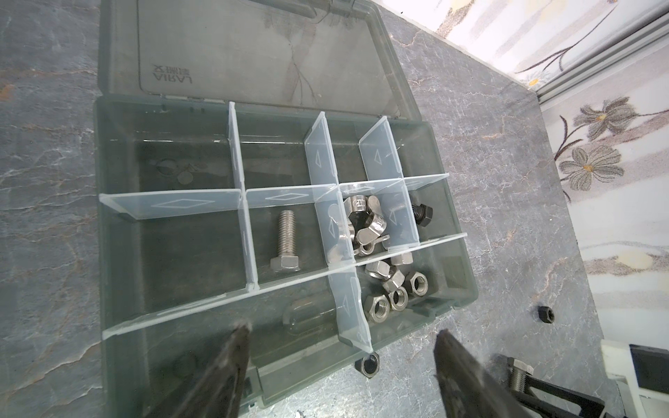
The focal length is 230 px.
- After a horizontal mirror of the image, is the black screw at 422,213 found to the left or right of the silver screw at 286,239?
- Left
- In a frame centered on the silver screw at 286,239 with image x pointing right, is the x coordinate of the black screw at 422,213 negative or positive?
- Positive
